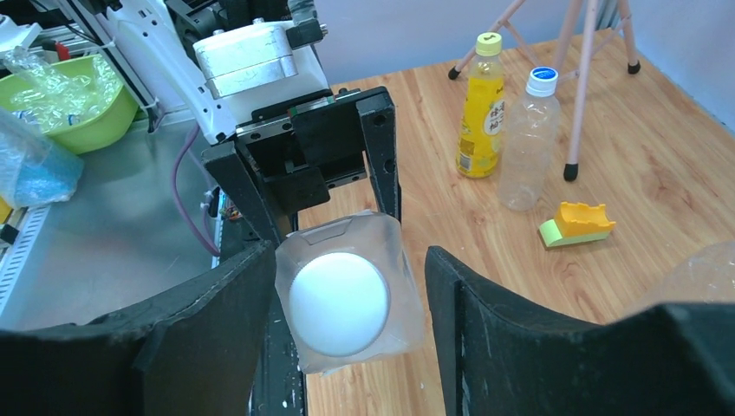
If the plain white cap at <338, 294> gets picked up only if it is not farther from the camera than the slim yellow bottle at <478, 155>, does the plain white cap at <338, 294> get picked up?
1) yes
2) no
1
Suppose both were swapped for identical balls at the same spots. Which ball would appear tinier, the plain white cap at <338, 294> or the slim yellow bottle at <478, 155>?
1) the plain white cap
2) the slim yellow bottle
2
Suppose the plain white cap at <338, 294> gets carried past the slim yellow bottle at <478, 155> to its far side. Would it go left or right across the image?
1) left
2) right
2
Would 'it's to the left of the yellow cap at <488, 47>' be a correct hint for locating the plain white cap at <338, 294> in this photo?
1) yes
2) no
1
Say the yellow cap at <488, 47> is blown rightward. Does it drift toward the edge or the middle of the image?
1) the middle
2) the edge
2
